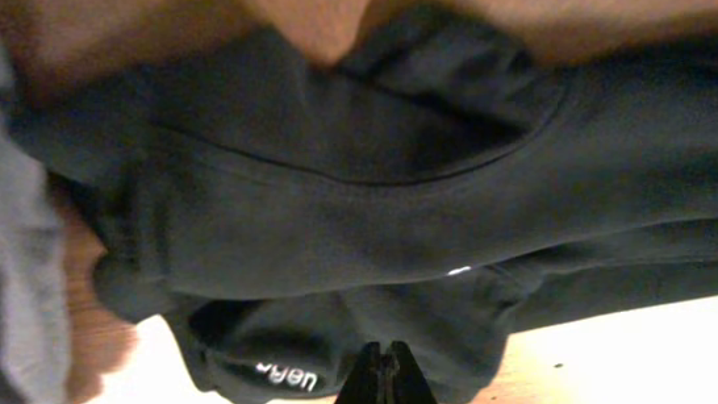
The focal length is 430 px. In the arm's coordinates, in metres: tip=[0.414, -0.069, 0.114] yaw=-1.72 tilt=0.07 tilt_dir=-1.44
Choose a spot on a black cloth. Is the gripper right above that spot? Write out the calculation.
Black cloth: pixel (425, 196)
Going straight down, the gripper lands at: (374, 223)
Error right in the picture ~ 0.019 m
Error up in the picture ~ 0.007 m
Picture right, in the arm's axes = (cos(yaw), sin(yaw)) = (cos(-1.72), sin(-1.72)) = (-0.149, -0.989)
Picture up, in the arm's axes = (-sin(yaw), cos(yaw)) = (0.989, -0.149)
Move = error right * picture right + error up * picture up = 0.019 * (-0.149, -0.989) + 0.007 * (0.989, -0.149) = (0.004, -0.020) m
Target = tip + move = (0.414, -0.069) + (0.004, -0.020) = (0.418, -0.089) m
Distance to move = sqrt(0.004**2 + (-0.020)**2) = 0.02040 m
Lined up (within 0.02 m)? 0.02040 >= 0.02, so no
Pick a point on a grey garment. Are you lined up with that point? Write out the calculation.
Grey garment: pixel (19, 352)
Going straight down, the gripper lands at: (374, 223)
Error right in the picture ~ -0.154 m
Error up in the picture ~ -0.064 m
Picture right, in the arm's axes = (cos(yaw), sin(yaw)) = (cos(-1.72), sin(-1.72)) = (-0.149, -0.989)
Picture up, in the arm's axes = (-sin(yaw), cos(yaw)) = (0.989, -0.149)
Move = error right * picture right + error up * picture up = -0.154 * (-0.149, -0.989) + (-0.064) * (0.989, -0.149) = (-0.040, 0.162) m
Target = tip + move = (0.414, -0.069) + (-0.040, 0.162) = (0.374, 0.093) m
Distance to move = sqrt((-0.040)**2 + 0.162**2) = 0.167 m
Lined up (within 0.02 m)? 0.167 >= 0.02, so no
